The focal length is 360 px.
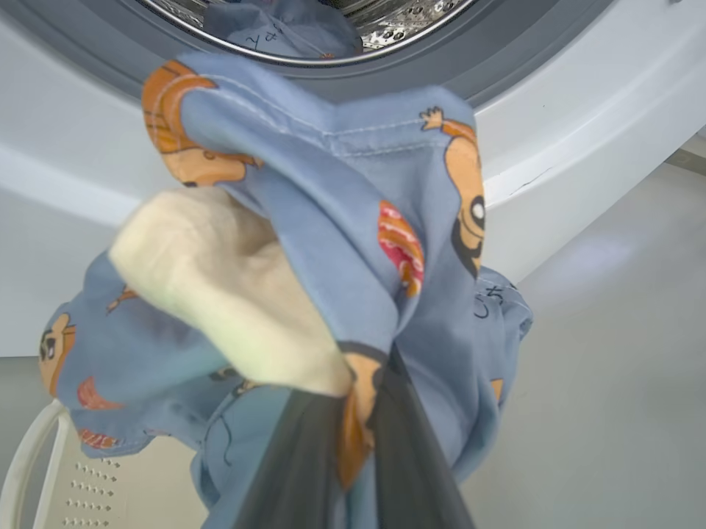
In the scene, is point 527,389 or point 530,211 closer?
point 530,211

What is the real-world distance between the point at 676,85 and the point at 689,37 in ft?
0.116

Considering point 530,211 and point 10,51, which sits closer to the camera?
point 10,51

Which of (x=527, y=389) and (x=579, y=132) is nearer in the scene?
(x=579, y=132)

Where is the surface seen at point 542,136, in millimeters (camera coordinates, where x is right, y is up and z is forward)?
(131, 89, 243)

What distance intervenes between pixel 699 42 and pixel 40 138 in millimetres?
377

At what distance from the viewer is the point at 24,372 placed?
1.166 feet

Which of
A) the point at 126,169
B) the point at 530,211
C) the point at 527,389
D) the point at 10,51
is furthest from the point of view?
the point at 527,389

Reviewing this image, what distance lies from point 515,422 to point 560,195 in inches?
12.98

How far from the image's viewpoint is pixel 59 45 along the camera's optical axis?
158 millimetres

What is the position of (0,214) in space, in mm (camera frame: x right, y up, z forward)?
(-212, 30, 214)

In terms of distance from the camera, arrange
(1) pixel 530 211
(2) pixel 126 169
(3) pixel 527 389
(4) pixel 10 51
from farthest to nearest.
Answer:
(3) pixel 527 389
(1) pixel 530 211
(2) pixel 126 169
(4) pixel 10 51

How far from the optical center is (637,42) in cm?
20.0

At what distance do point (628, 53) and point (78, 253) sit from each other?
1.255 feet

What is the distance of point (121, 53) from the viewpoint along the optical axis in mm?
172

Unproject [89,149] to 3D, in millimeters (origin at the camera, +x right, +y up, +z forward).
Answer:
(-152, 66, 207)

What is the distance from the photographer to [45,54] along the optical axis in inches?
6.29

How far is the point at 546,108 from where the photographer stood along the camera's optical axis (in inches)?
9.20

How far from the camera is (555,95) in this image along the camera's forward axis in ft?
0.745

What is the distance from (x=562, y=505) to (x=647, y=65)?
491mm

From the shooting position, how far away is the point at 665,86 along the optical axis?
21.4 centimetres

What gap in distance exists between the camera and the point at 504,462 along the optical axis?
1.464 ft

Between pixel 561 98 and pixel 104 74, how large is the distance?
0.265 meters
